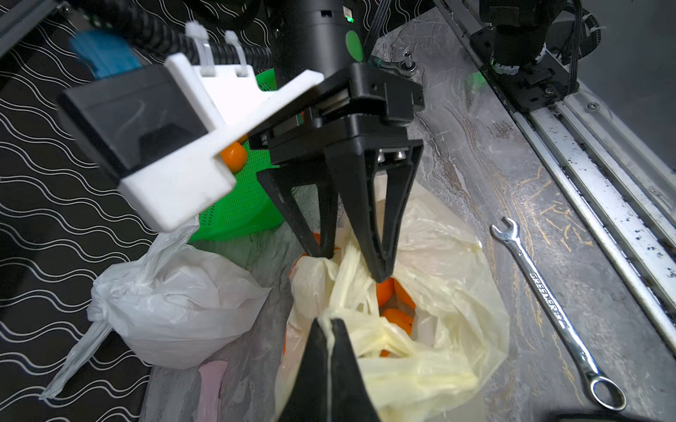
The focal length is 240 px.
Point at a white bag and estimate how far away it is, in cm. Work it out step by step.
Location: (179, 301)
Edges: (105, 269), (170, 367)
Span in the image = sqrt((170 - 105)**2 + (367 - 269)**2) = 118 px
True span ~ 16.2 cm
Depth = focal length * true span / span in the image = 240 * 16.2 / 118 = 32.9 cm
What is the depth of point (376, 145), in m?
0.11
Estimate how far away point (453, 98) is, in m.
0.41
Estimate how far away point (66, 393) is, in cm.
38.1
